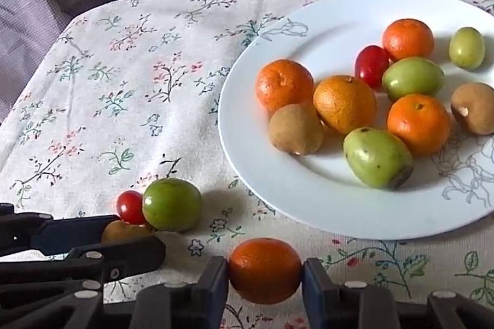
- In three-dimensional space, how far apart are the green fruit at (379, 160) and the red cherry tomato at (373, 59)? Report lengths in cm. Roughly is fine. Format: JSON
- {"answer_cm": 8}
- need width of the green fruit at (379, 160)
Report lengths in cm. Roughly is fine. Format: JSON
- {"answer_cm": 4}
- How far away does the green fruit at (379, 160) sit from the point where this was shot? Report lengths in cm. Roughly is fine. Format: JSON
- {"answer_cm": 18}
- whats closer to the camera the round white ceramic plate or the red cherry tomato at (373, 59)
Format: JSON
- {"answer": "round white ceramic plate"}
